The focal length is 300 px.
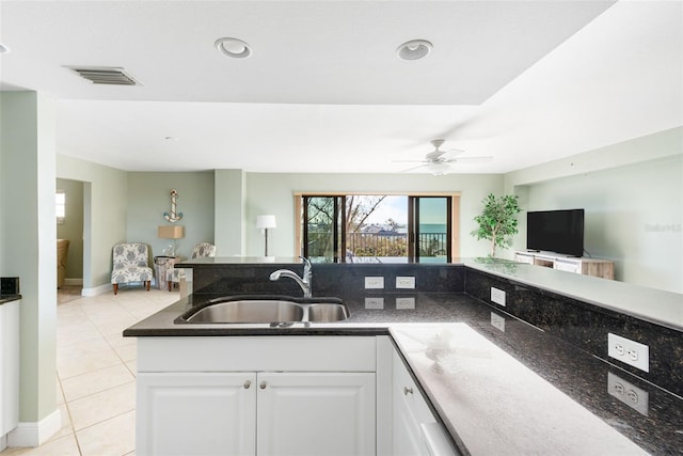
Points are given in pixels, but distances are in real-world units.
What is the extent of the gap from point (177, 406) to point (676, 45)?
321cm

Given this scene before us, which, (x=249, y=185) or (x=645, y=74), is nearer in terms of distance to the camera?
(x=645, y=74)

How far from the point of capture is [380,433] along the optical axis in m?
1.24

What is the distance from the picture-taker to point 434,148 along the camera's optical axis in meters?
4.10

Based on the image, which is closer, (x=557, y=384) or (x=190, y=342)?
(x=557, y=384)

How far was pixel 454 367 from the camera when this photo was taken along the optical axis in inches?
34.4

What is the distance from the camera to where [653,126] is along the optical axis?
126 inches

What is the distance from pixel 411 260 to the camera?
2.06 metres

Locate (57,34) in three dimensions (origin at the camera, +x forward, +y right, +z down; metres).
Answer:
(1.25, -1.19, -0.81)

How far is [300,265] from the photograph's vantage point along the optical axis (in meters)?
1.88

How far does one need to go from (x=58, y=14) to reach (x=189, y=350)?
1390mm

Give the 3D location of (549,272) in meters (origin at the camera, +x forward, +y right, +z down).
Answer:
(1.49, 1.03, 0.22)

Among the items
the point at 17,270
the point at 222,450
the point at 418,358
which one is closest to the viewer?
the point at 418,358

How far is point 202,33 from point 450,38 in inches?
41.2

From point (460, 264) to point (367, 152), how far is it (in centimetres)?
289

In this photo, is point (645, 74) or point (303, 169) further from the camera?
point (303, 169)

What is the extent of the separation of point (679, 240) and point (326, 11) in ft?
15.2

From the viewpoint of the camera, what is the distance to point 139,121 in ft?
10.0

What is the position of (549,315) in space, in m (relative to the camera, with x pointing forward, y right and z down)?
(1.15, 0.80, 0.34)

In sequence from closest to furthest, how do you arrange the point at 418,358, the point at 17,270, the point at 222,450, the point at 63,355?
the point at 418,358
the point at 222,450
the point at 17,270
the point at 63,355

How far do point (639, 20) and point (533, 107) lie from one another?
1.15 m

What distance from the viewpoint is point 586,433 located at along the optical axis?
60 centimetres

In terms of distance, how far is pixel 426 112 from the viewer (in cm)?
280
